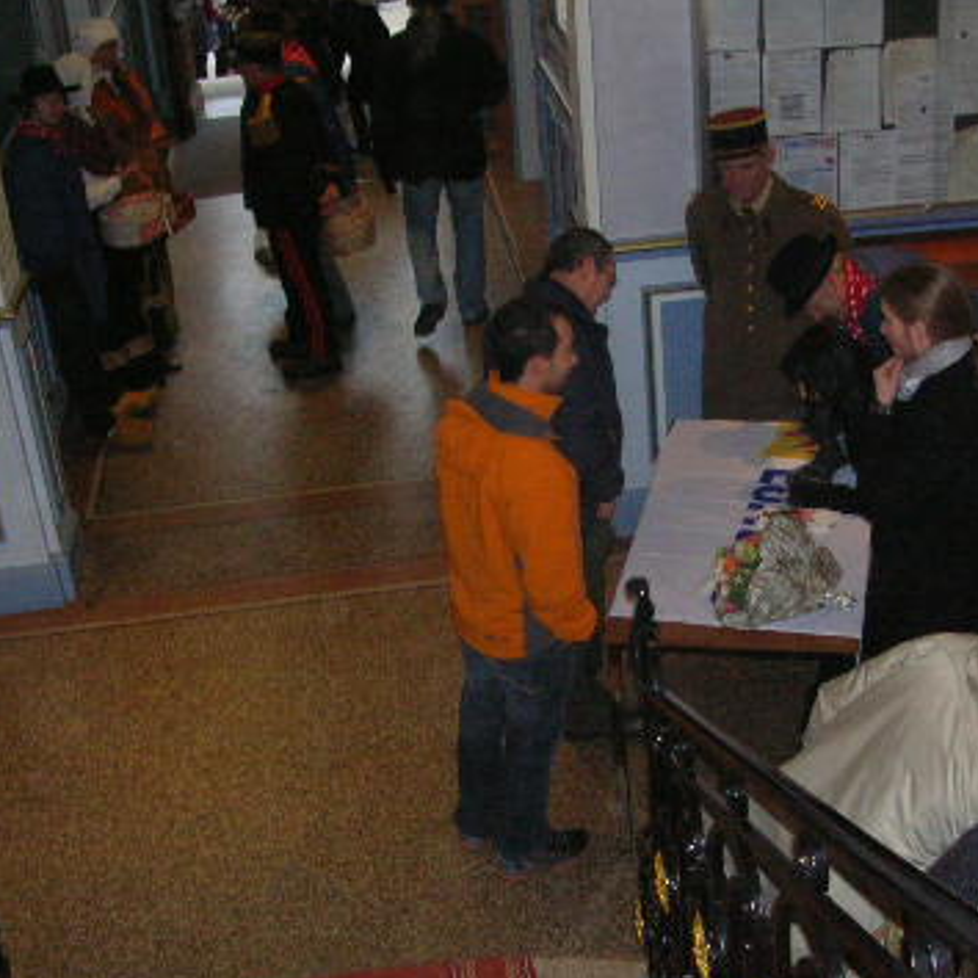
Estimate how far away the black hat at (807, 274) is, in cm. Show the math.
Endpoints: (834, 237), (782, 309)
True size: about 27.9 cm
Size in the image = sqrt((834 - 782)^2 + (309 - 237)^2) = 89 px
Focal length: about 1790 px
Depth = focal length * true size / size in the image = 1790 * 27.9 / 89 = 561.1 cm
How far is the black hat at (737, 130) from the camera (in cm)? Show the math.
Endpoints: (706, 133), (768, 134)
True size: about 21.0 cm
Size in the image = sqrt((768 - 706)^2 + (134 - 133)^2) = 62 px
Depth = focal length * true size / size in the image = 1790 * 21.0 / 62 = 606.3 cm
